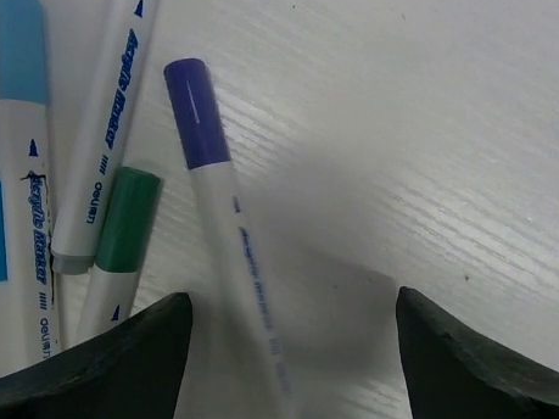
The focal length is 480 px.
What's your best estimate of how long the green cap at (135, 188) is? I need it in centimeters. Return JSON. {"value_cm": 3}
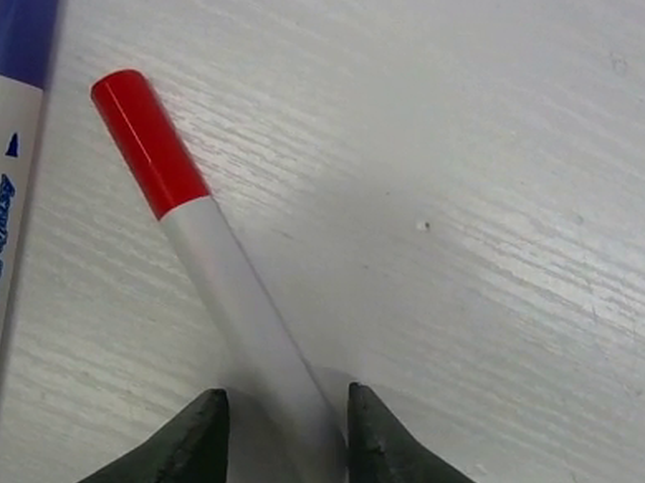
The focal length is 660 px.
What's your best estimate of how long the dark red cap at (129, 106) is? I need it in centimeters. Return JSON. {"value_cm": 3}
